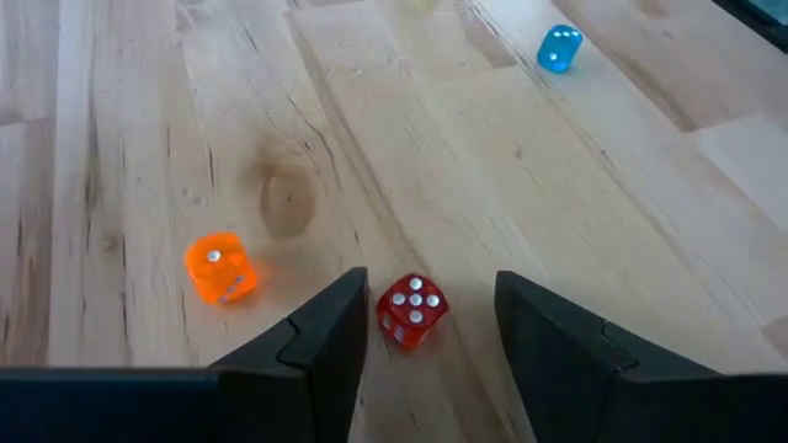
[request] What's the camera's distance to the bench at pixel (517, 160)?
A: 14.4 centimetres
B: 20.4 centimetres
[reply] A
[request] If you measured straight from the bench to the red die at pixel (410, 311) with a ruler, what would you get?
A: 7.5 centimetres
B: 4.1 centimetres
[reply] A
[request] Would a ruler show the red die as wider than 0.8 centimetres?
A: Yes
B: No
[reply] A
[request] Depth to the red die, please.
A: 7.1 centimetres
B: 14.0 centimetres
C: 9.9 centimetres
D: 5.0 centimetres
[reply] C
